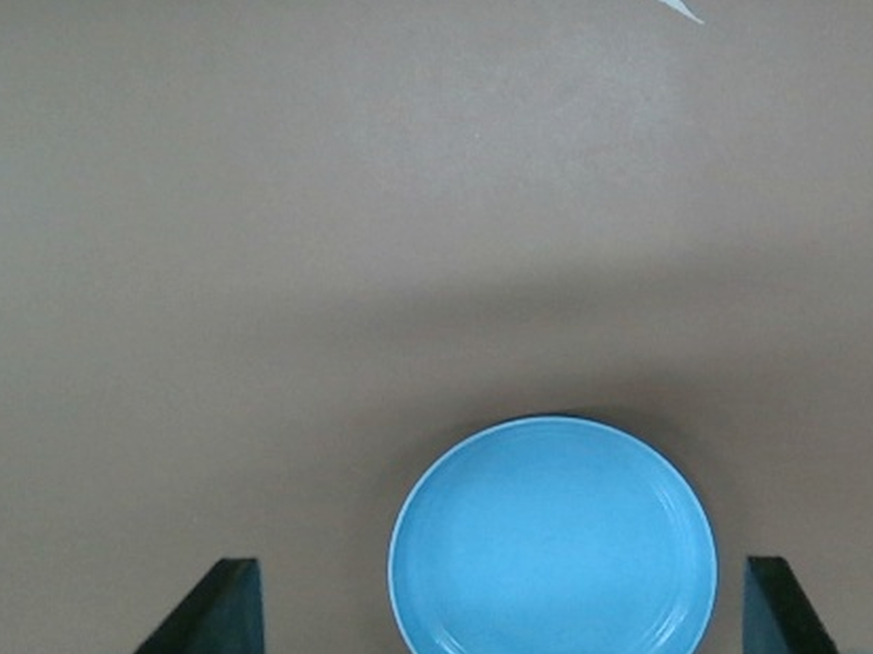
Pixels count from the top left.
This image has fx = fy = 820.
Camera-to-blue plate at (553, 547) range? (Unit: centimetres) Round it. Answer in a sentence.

The distance between the lens and the blue plate is 51 centimeters.

